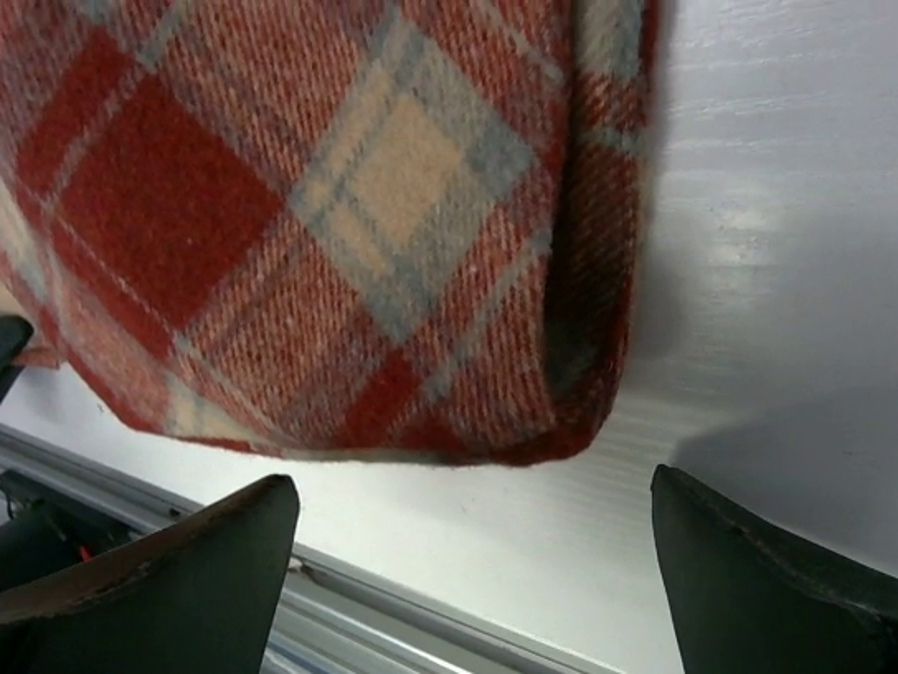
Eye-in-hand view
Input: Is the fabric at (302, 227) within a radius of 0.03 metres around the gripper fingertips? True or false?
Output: False.
